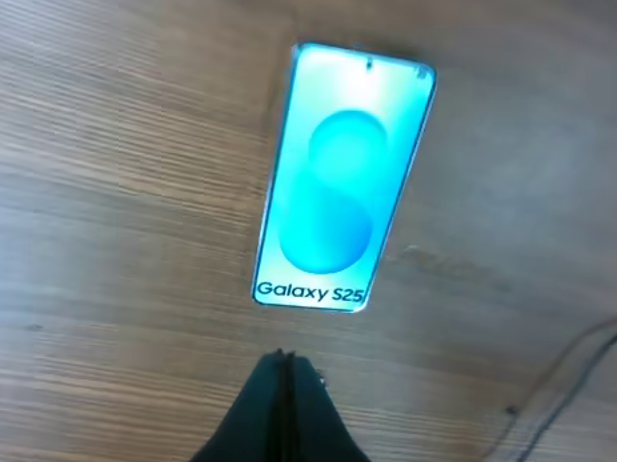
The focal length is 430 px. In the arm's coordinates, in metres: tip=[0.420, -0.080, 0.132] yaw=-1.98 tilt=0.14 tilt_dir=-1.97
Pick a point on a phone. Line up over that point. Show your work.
Phone: pixel (345, 176)
Spot straight below the gripper: (250, 169)
Gap right in the picture ≈ 0.048 m
Gap up in the picture ≈ -0.003 m
Picture right, in the arm's axes = (cos(yaw), sin(yaw)) = (cos(-1.98), sin(-1.98)) = (-0.398, -0.917)
Picture up, in the arm's axes = (-sin(yaw), cos(yaw)) = (0.917, -0.398)
Move = gap right × picture right + gap up × picture up = 0.048 × (-0.398, -0.917) + (-0.003) × (0.917, -0.398) = (-0.022, -0.043) m
Target = tip + move = (0.420, -0.080) + (-0.022, -0.043) = (0.398, -0.123) m
Distance to move = √((-0.022)² + (-0.043)²) = 0.048 m
Lined up before the move (within 0.02 m)? 0.048 ≥ 0.02, so no
